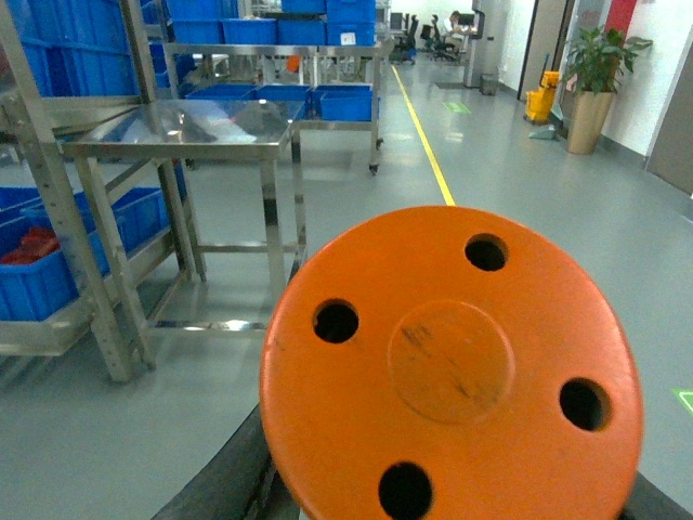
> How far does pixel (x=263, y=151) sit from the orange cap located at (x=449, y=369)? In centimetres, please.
107.3cm
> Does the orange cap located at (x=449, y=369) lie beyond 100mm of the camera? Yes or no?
no
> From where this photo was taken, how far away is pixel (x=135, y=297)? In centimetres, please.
135.0cm
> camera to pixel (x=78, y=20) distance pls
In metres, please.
1.260m
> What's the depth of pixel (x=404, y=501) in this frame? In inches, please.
2.9in
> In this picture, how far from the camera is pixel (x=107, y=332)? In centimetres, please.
129.5cm
